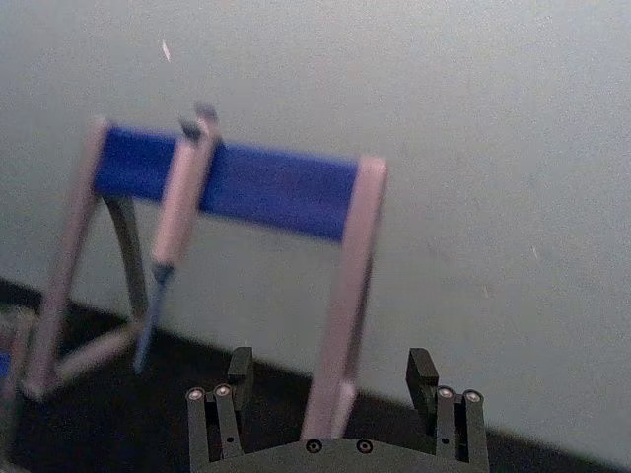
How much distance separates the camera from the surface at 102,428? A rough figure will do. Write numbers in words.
thirty-five centimetres

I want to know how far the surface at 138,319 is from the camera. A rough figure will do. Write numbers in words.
fifty-one centimetres

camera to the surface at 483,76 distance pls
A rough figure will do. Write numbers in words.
thirty-eight centimetres

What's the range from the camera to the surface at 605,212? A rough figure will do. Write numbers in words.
thirty-seven centimetres

